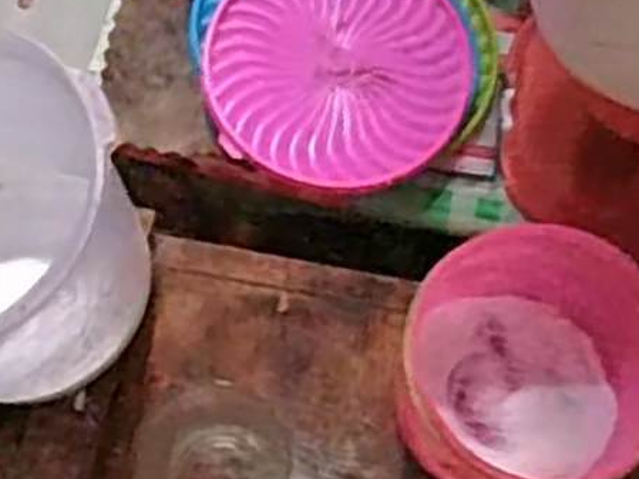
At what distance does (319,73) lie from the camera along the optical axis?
67.2 cm

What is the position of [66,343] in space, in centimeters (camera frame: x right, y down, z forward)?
(-12.0, 4.9, 52.9)

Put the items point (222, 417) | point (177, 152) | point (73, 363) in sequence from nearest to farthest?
point (73, 363) → point (222, 417) → point (177, 152)

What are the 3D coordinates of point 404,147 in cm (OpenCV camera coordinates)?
(5.0, -5.5, 66.5)

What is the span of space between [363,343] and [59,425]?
0.559 feet

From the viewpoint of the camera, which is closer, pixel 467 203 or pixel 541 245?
pixel 541 245

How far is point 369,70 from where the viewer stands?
672mm

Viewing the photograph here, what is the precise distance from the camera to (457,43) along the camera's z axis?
2.211ft

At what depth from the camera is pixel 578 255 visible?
0.554m

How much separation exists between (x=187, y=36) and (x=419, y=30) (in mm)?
147

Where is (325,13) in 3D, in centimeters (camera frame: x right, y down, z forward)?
(0.4, -13.8, 67.9)

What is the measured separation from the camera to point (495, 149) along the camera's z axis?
0.683 m

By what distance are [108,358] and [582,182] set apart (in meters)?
0.299

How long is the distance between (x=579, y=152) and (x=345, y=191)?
14.7 cm

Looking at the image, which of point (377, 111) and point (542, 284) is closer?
point (542, 284)

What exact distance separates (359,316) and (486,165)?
12.7cm

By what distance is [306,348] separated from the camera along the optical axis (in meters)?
0.628

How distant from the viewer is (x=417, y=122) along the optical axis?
667 millimetres

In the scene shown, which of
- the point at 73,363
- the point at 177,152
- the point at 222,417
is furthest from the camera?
the point at 177,152

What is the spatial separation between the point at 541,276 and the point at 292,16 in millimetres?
219

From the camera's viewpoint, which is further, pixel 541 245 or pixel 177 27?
pixel 177 27

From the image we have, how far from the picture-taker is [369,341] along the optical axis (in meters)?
0.627

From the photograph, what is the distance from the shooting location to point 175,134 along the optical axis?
0.674 meters
